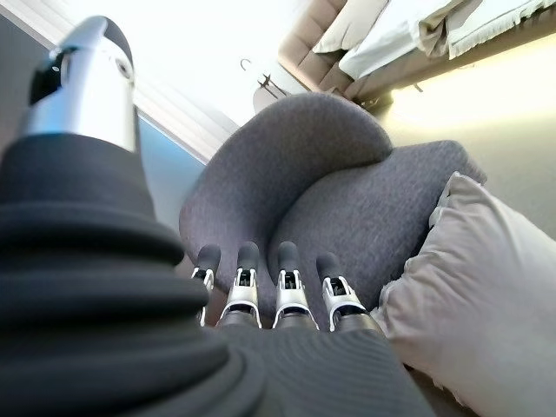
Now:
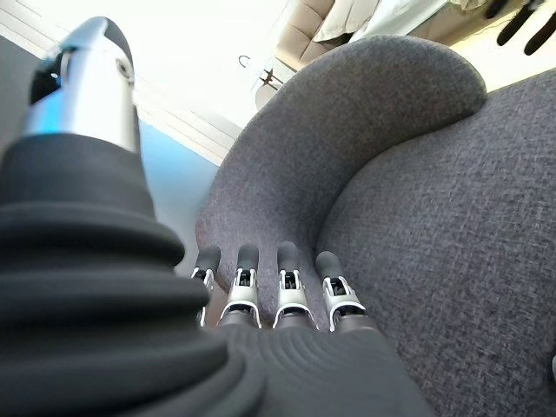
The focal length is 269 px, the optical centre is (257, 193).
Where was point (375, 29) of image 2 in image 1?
[364, 52]
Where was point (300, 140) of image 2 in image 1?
[270, 154]
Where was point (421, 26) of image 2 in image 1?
[400, 59]
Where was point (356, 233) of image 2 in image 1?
[294, 233]
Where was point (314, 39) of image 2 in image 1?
[313, 50]
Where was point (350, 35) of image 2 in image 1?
[345, 51]
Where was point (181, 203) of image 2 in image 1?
[171, 191]
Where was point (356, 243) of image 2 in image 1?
[292, 240]
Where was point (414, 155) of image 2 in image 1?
[341, 183]
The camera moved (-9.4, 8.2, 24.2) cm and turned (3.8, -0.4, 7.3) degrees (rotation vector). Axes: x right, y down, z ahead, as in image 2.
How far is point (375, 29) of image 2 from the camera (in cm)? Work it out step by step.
In image 1: (364, 52)
Lens distortion: small
Without the rotation = (364, 52) rotated by (-3.8, 0.4, -7.3) degrees = (345, 62)
Shift in y = 62 - 29 = 33 px
Pixels from centre = 62 - 193 = -131 px
Depth = (focal length · move down - pixels from centre · move ahead) / shift = (269 · 8.2 - (-131) · 24.2) / 33 = (2205.8 - (-3170.2)) / 33 = 5376 / 33 = 162.9 cm
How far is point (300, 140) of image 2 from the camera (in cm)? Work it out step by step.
In image 1: (270, 154)
Lens distortion: small
Without the rotation = (270, 154) rotated by (-3.8, 0.4, -7.3) degrees = (268, 171)
Shift in x = 268 - 300 = -32 px
Pixels from centre = 268 - 257 = 11 px
Depth = (focal length · move right - pixels from centre · move ahead) / shift = (269 · (-9.4) - 11 · 24.2) / (-32) = (-2528.6 - 266.2) / (-32) = -2794.8 / (-32) = 87.3 cm
